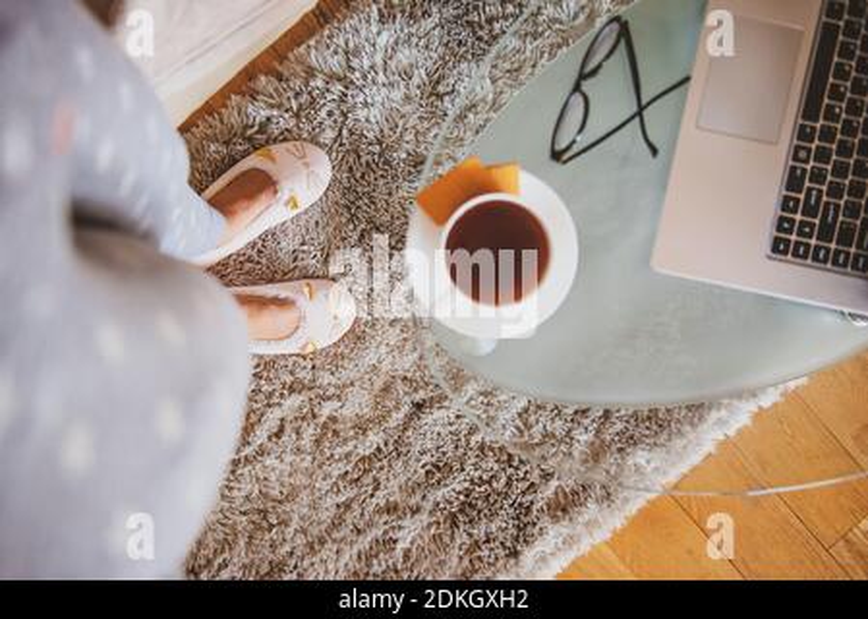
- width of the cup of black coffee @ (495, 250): 9.4 centimeters
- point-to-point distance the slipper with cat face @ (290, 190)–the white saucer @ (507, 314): 39.6 centimeters
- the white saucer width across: 15.1 centimeters
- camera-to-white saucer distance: 108.1 centimeters
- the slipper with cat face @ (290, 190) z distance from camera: 137.5 centimeters
